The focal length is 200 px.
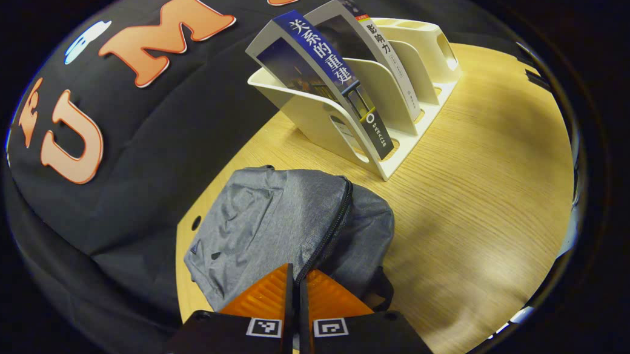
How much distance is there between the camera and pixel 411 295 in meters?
0.140

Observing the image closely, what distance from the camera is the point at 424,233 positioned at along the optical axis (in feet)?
0.576

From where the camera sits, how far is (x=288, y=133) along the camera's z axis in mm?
490

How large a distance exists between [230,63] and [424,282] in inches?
27.29

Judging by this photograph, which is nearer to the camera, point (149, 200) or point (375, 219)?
point (375, 219)

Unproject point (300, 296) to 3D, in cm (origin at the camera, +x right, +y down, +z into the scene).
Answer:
(-0.6, 7.7, 9.0)

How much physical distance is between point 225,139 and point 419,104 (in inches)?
21.75

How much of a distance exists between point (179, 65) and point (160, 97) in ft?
0.400

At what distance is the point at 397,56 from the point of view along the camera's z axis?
221 mm

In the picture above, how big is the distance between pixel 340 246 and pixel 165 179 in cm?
60.2

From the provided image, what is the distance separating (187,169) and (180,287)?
42.0 centimetres

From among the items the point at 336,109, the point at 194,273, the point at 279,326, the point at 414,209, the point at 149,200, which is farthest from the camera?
the point at 149,200

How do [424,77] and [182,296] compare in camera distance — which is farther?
[182,296]

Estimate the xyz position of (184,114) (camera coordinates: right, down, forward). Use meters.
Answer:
(-0.373, -0.218, 0.444)

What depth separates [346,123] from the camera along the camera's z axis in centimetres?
17.9

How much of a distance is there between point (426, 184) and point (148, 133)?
65.9cm

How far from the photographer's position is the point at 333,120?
20.6 centimetres

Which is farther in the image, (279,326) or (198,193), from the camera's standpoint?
(198,193)

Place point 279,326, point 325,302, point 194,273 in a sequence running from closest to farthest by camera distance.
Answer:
point 279,326 → point 325,302 → point 194,273

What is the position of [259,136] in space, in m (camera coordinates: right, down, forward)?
(-0.175, -0.150, 0.591)

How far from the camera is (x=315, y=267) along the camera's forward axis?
0.419 ft

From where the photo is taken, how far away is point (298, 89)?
260 millimetres

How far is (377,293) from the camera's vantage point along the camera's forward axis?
0.509 feet
